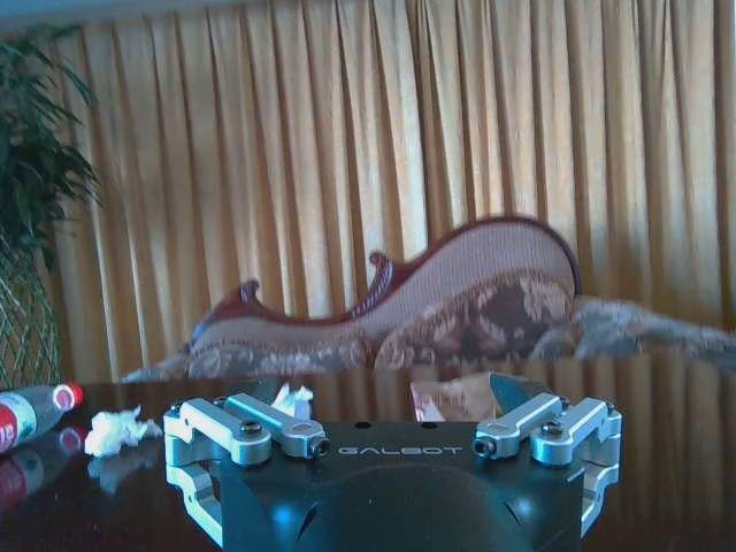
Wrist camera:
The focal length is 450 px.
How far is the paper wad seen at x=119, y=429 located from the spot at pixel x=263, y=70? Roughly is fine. approx. 2.3 meters
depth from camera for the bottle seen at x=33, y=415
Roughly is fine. approx. 0.5 meters
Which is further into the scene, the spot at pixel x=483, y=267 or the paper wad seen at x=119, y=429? the spot at pixel x=483, y=267
